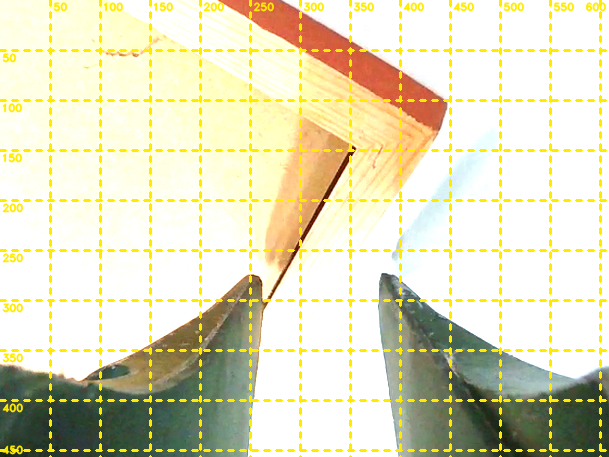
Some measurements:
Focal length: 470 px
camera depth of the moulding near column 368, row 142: 107 mm
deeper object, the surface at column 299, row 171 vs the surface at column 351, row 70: the surface at column 299, row 171
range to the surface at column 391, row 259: 147 mm
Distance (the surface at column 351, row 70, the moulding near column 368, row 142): 16 mm
